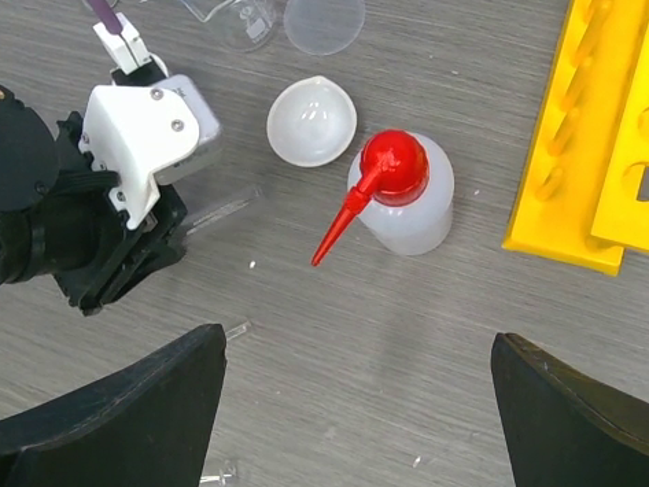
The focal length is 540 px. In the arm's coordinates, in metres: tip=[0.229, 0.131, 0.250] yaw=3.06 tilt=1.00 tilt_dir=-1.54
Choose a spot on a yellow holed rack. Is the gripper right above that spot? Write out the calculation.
Yellow holed rack: at (631, 99)
Where the gripper would land: (418, 339)
Offset right in the picture ~ 0.122 m
Offset up in the picture ~ 0.128 m
Picture right, in the arm's axes = (cos(yaw), sin(yaw)) = (cos(3.06), sin(3.06)) = (-0.997, 0.082)
Picture up, in the arm's axes = (-sin(yaw), cos(yaw)) = (-0.082, -0.997)
Move = offset right * picture right + offset up * picture up = 0.122 * (-0.997, 0.082) + 0.128 * (-0.082, -0.997) = (-0.132, -0.118) m
New position = tip + move = (0.229, 0.131) + (-0.132, -0.118) = (0.097, 0.013) m
Length of the move = sqrt((-0.132)**2 + (-0.118)**2) = 0.177 m
Lined up (within 0.02 m)? 0.177 >= 0.02, so no
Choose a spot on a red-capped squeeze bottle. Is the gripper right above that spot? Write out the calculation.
Red-capped squeeze bottle: at (398, 195)
Where the gripper would land: (418, 339)
Offset right in the picture ~ 0.000 m
Offset up in the picture ~ 0.069 m
Picture right, in the arm's axes = (cos(yaw), sin(yaw)) = (cos(3.06), sin(3.06)) = (-0.997, 0.082)
Picture up, in the arm's axes = (-sin(yaw), cos(yaw)) = (-0.082, -0.997)
Move = offset right * picture right + offset up * picture up = 0.000 * (-0.997, 0.082) + 0.069 * (-0.082, -0.997) = (-0.006, -0.069) m
New position = tip + move = (0.229, 0.131) + (-0.006, -0.069) = (0.223, 0.062) m
Length of the move = sqrt((-0.006)**2 + (-0.069)**2) = 0.069 m
Lined up (within 0.02 m)? 0.069 >= 0.02, so no
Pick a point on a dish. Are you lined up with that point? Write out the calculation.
Dish: at (312, 122)
Where the gripper would land: (418, 339)
Offset right in the picture ~ -0.075 m
Offset up in the picture ~ 0.157 m
Picture right, in the arm's axes = (cos(yaw), sin(yaw)) = (cos(3.06), sin(3.06)) = (-0.997, 0.082)
Picture up, in the arm's axes = (-sin(yaw), cos(yaw)) = (-0.082, -0.997)
Move = offset right * picture right + offset up * picture up = -0.075 * (-0.997, 0.082) + 0.157 * (-0.082, -0.997) = (0.062, -0.163) m
New position = tip + move = (0.229, 0.131) + (0.062, -0.163) = (0.291, -0.032) m
Length of the move = sqrt(0.062**2 + (-0.163)**2) = 0.174 m
Lined up (within 0.02 m)? 0.174 >= 0.02, so no
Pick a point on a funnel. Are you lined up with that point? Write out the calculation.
Funnel: at (323, 10)
Where the gripper would land: (418, 339)
Offset right in the picture ~ -0.070 m
Offset up in the picture ~ 0.251 m
Picture right, in the arm's axes = (cos(yaw), sin(yaw)) = (cos(3.06), sin(3.06)) = (-0.997, 0.082)
Picture up, in the arm's axes = (-sin(yaw), cos(yaw)) = (-0.082, -0.997)
Move = offset right * picture right + offset up * picture up = -0.070 * (-0.997, 0.082) + 0.251 * (-0.082, -0.997) = (0.049, -0.256) m
New position = tip + move = (0.229, 0.131) + (0.049, -0.256) = (0.278, -0.125) m
Length of the move = sqrt(0.049**2 + (-0.256)**2) = 0.261 m
Lined up (within 0.02 m)? 0.261 >= 0.02, so no
